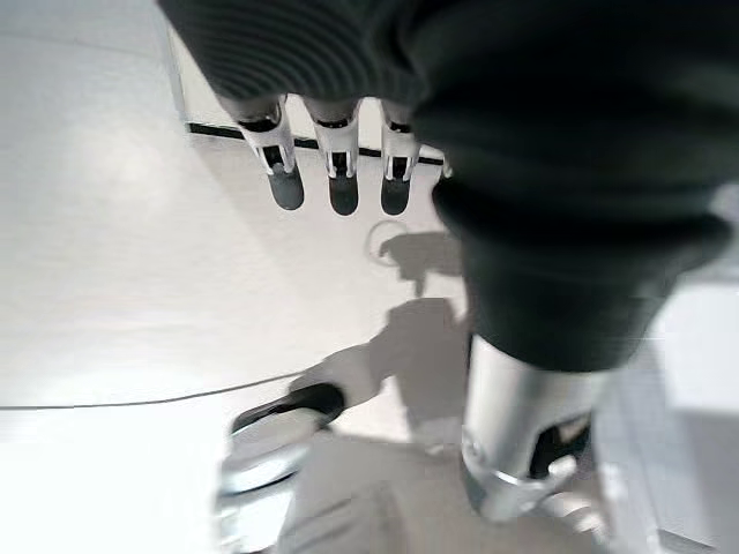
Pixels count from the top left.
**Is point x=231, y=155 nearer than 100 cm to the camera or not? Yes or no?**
Yes

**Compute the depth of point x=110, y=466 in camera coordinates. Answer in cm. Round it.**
52 cm

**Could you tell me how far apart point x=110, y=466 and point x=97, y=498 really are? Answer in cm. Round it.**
4 cm

